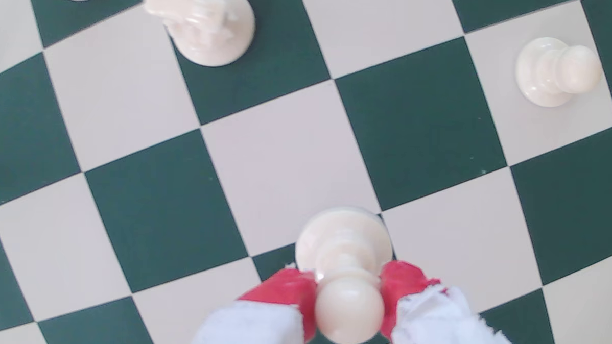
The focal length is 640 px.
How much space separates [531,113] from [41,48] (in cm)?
13.9

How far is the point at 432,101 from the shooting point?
162 millimetres

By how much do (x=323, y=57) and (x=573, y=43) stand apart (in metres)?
0.07

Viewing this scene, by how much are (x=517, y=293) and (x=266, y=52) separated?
97mm

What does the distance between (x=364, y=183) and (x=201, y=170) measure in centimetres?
4.3

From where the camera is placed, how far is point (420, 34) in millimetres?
160

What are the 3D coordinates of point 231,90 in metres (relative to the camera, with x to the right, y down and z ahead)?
(-0.019, -0.021, 0.164)

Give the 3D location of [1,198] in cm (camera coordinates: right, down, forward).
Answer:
(-9.2, 0.9, 17.1)

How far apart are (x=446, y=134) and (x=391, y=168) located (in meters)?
0.02

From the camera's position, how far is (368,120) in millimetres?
164

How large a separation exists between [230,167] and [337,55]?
0.04 meters

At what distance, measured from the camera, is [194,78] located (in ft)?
0.54

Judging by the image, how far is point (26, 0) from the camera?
6.39 inches

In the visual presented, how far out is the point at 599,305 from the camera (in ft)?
0.55

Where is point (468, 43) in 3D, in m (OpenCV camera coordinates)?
(0.043, -0.034, 0.160)

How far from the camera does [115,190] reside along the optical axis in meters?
0.17

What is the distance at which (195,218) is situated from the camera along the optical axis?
16.9cm

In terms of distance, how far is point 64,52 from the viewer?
164mm
